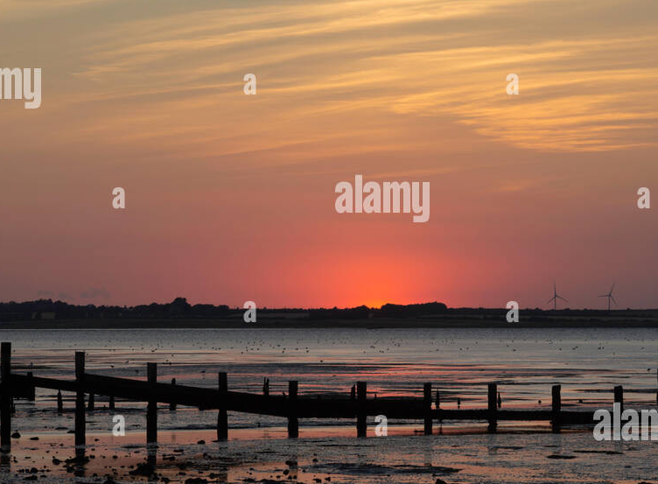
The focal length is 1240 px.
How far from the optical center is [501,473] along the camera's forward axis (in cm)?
3152

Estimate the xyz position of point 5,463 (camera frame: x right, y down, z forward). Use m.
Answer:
(-8.88, 6.09, 34.52)

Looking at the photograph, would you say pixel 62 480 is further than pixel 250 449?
No

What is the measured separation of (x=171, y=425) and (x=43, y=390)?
3086 cm

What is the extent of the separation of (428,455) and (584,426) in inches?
492

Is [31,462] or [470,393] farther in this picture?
[470,393]

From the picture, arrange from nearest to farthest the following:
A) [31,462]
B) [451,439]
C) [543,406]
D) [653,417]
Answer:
[31,462] < [451,439] < [653,417] < [543,406]

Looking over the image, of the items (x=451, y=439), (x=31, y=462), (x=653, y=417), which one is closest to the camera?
(x=31, y=462)

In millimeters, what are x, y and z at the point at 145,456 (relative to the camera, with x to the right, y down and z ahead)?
(-5473, 6412, 37344)

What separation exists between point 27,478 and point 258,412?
11.5m

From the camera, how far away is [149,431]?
42187 mm

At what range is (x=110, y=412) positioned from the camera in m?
60.7

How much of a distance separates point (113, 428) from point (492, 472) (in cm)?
2249

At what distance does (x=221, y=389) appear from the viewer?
1638 inches

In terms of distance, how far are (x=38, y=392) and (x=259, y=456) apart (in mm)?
46094

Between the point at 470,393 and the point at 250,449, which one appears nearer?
the point at 250,449

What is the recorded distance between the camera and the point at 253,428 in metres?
48.8

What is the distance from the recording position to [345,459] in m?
35.4

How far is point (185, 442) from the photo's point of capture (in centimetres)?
4286

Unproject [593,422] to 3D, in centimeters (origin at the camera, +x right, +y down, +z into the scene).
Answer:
(977, 666, 4541)

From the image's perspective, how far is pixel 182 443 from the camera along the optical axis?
140 feet

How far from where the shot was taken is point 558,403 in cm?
4438

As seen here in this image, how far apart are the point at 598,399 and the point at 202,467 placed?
4001cm
